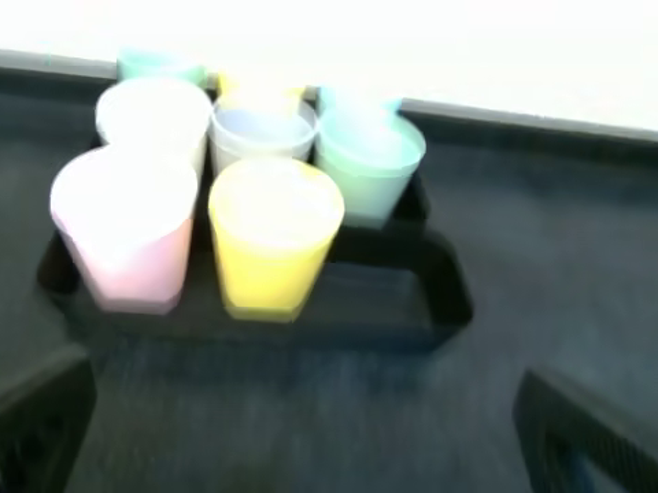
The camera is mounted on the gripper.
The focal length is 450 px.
(1) Would a rightward swipe starting at the pink cup at pixel (122, 197), as seen by the camera, head toward the yellow cup at pixel (274, 197)?
A: no
B: yes
Solution: B: yes
(2) In Hebrew reading order, which of the pink cup at pixel (122, 197) or the yellow cup at pixel (274, 197) would be read first?
A: the yellow cup
B: the pink cup
Solution: A: the yellow cup
